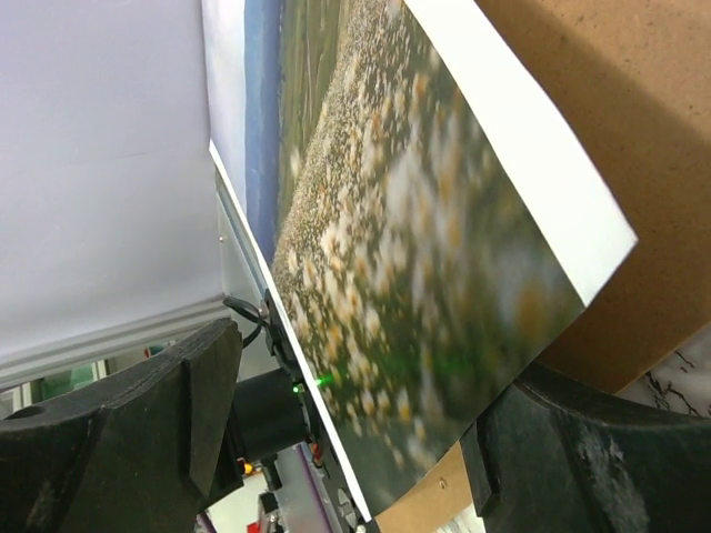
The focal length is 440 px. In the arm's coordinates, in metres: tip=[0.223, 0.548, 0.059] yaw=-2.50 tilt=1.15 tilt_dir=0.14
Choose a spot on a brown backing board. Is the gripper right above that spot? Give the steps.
Brown backing board: pixel (623, 67)
Where the gripper would land: (425, 303)
Offset right in the image ~ 0.060 m
Offset up in the image ~ 0.080 m
Image right, in the arm's axes = (cos(yaw), sin(yaw)) = (cos(-2.50), sin(-2.50)) = (-0.801, -0.598)
Image up, in the arm's axes = (-sin(yaw), cos(yaw)) = (0.598, -0.801)
Move = offset right * image right + offset up * image up = 0.060 * (-0.801, -0.598) + 0.080 * (0.598, -0.801) = (0.000, -0.100) m
Target = tip + move = (0.223, 0.548) + (0.000, -0.100) = (0.223, 0.448) m
Length of the move = sqrt(0.000**2 + (-0.100)**2) = 0.100 m
Lined up (within 0.02 m)? 0.100 >= 0.02, so no
